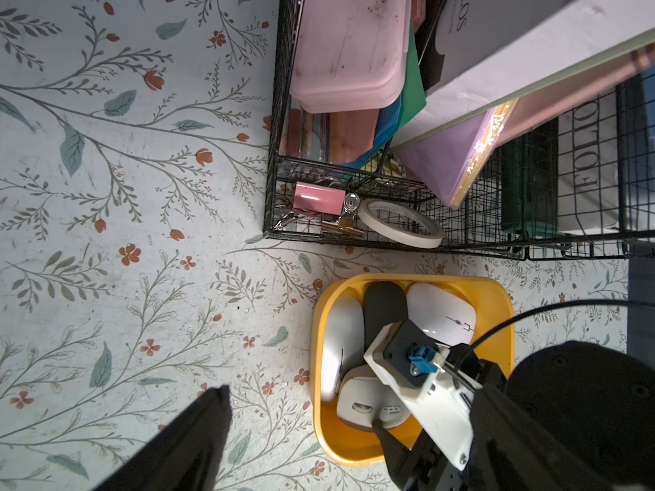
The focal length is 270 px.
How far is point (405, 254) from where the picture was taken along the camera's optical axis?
1.124 ft

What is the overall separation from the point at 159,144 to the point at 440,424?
31.2 cm

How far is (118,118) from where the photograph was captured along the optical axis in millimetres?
255

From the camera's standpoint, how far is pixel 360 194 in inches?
12.22

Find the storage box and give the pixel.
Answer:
[350,451]

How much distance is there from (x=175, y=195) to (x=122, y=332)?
121 mm

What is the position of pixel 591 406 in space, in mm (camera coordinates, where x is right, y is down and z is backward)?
(102, 58, -99)

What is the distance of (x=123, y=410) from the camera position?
25.3 centimetres

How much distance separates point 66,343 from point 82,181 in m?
0.127

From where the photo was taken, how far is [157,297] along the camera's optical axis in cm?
26.2

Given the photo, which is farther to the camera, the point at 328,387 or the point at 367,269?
the point at 367,269

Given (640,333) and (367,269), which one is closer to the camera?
(367,269)

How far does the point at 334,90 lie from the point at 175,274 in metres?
0.207

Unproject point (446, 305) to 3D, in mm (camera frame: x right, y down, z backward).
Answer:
(144, 67, -322)

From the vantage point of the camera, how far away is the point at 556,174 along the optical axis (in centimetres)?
21.8

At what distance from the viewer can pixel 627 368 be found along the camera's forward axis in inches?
3.92

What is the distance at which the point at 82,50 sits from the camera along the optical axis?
9.77 inches

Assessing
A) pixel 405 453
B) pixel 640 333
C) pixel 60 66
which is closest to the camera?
pixel 405 453
